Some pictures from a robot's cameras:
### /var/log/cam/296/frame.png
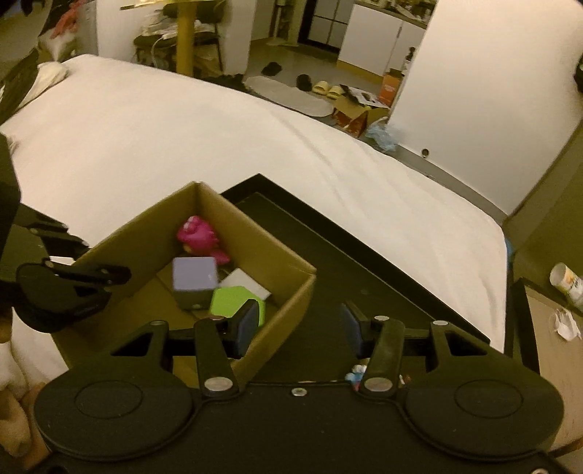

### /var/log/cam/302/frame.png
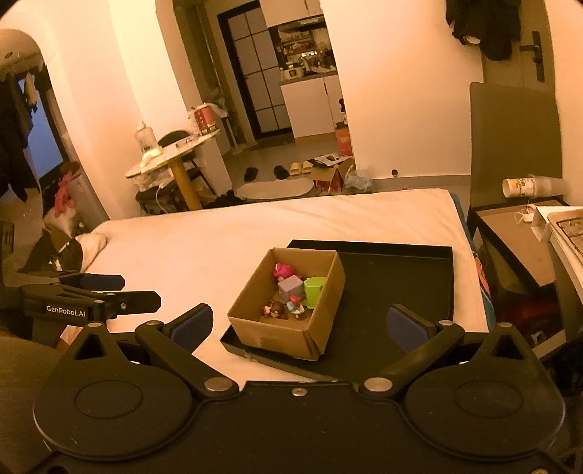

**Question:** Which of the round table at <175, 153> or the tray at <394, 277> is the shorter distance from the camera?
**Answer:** tray

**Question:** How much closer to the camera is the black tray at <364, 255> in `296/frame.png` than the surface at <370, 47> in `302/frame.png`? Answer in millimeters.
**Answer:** 889

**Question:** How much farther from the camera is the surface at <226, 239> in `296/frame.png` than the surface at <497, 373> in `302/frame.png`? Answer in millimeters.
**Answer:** 238

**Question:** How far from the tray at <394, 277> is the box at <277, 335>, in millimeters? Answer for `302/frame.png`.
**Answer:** 302

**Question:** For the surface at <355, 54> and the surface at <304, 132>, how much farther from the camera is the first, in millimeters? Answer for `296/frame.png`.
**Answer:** 1546

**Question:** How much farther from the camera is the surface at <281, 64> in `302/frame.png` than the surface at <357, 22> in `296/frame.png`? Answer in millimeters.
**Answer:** 975

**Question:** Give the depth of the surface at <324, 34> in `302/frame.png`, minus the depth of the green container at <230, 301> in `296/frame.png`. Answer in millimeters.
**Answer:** 2249

